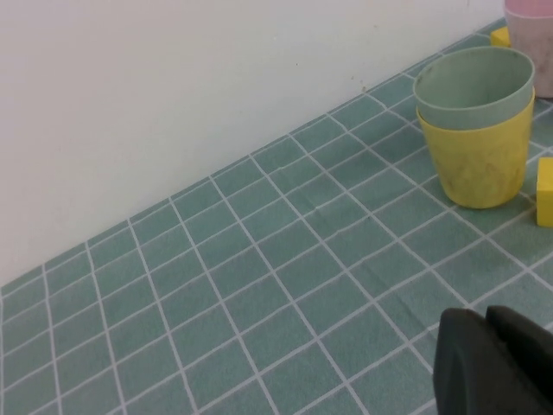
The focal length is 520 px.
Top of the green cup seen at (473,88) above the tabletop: 106 mm.
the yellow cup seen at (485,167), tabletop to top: 84 mm.
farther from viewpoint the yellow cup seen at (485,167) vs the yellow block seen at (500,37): The yellow block.
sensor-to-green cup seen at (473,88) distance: 408 mm.
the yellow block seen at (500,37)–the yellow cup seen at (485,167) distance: 212 mm.
